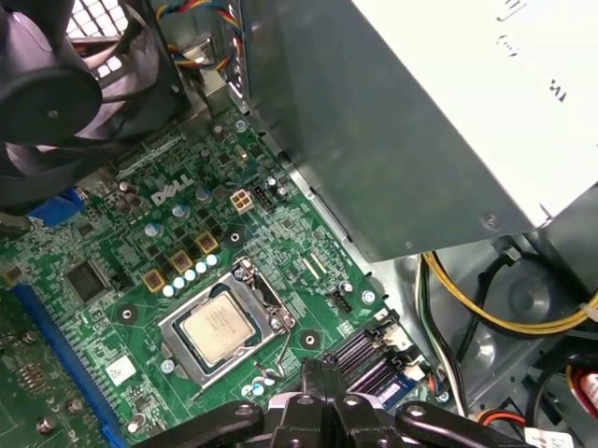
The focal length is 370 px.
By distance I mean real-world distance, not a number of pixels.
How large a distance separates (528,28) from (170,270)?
0.197m

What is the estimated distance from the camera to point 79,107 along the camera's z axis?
0.133 m

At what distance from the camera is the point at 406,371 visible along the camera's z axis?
0.662 feet

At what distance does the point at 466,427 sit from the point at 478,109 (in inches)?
3.19

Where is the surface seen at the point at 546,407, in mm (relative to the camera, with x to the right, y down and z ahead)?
(153, 111, 226)

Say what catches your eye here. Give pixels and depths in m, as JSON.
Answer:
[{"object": "cpu", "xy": [225, 329], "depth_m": 0.208}]

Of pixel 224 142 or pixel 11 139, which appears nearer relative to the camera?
pixel 11 139

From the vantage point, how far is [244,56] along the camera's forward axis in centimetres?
18.9

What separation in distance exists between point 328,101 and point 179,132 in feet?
0.397

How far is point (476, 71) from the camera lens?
0.093 metres

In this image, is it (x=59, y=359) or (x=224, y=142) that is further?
(x=224, y=142)

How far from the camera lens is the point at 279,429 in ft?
0.298

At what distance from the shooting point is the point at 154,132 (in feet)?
0.584

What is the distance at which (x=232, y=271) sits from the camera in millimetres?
215

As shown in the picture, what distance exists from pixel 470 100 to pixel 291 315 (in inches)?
6.10

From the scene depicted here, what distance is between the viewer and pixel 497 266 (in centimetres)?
24.2

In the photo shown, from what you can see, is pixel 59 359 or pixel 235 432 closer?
pixel 235 432

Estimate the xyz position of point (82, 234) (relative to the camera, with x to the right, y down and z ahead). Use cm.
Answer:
(-12.6, 0.4, 21.4)
